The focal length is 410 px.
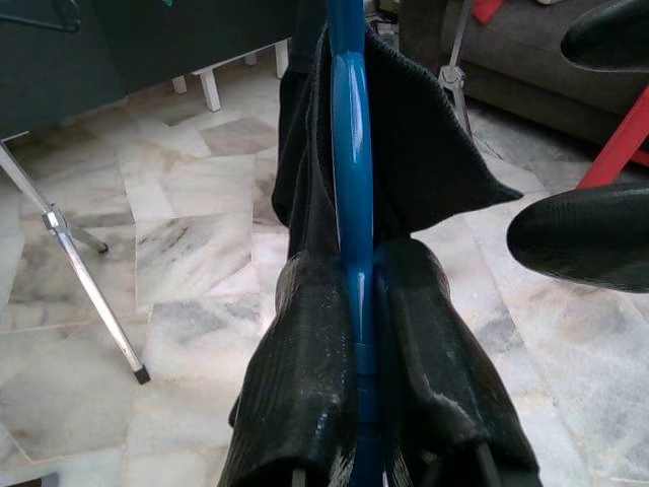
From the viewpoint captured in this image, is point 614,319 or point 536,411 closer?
point 536,411

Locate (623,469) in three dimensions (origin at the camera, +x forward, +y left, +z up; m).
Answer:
(0.750, -0.535, -0.416)

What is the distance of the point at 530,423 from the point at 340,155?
2.923 ft

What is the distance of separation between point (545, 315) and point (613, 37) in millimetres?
962

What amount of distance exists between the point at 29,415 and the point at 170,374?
27.1cm

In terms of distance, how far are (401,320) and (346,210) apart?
1.42 inches

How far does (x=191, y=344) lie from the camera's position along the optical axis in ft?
2.97

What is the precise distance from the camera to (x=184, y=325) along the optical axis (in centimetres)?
94.1

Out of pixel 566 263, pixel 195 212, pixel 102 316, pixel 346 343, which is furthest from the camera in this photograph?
pixel 195 212

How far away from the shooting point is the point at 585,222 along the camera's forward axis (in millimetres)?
95

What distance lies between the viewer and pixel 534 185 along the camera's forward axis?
129.1cm

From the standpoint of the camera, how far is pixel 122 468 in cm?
74.3

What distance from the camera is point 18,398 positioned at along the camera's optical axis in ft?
2.72

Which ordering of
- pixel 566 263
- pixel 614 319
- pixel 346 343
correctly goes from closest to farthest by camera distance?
pixel 346 343 < pixel 566 263 < pixel 614 319

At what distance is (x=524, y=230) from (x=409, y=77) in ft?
0.15

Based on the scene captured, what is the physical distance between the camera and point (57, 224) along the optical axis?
747 mm

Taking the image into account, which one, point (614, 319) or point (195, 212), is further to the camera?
point (195, 212)

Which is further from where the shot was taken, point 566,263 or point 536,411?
point 536,411

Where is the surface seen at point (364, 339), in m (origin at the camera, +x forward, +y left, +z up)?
(0.080, -0.007, -0.019)

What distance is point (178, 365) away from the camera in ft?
2.87

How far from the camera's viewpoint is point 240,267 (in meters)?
1.06

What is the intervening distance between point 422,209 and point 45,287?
1.17m

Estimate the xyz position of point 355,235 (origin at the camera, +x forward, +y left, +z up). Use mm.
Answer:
(94, -6, 1)
